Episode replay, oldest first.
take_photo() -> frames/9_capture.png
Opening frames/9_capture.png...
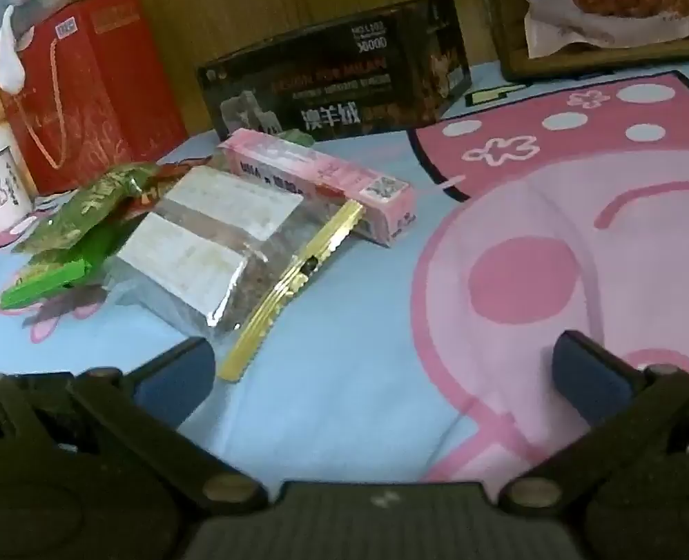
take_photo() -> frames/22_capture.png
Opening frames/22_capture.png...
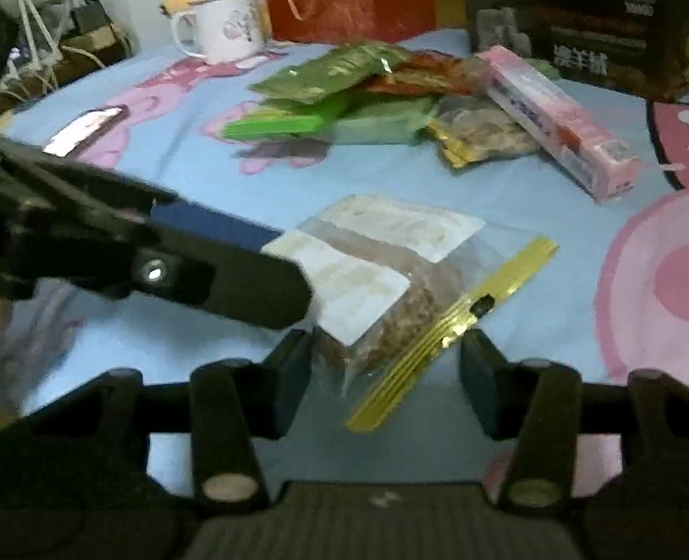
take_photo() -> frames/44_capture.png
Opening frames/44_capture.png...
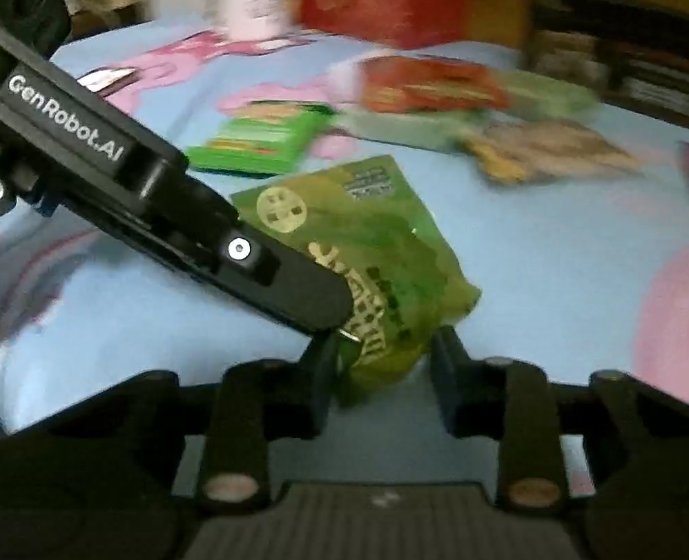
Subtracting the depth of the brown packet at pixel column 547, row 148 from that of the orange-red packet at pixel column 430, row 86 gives 1.7 inches.
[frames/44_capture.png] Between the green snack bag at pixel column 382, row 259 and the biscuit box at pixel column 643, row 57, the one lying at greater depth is the biscuit box.
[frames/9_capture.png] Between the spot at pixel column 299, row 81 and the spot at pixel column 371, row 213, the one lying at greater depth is the spot at pixel column 299, row 81.
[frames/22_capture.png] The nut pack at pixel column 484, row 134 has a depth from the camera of 10.1 inches.
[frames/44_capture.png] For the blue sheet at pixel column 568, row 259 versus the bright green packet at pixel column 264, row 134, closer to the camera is the blue sheet.
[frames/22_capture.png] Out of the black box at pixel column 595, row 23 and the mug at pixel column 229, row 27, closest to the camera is the black box.
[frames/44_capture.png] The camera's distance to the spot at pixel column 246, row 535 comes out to 2.1 inches.
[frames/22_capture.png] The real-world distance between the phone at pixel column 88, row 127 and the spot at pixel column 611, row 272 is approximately 18.9 inches.
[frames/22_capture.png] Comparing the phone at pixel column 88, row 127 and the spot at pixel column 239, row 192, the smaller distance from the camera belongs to the spot at pixel column 239, row 192.
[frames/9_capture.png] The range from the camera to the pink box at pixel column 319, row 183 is 9.1 inches.
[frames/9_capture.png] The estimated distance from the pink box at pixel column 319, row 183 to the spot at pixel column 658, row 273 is 5.8 inches.
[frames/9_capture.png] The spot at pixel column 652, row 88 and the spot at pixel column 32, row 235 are 15.9 inches apart.
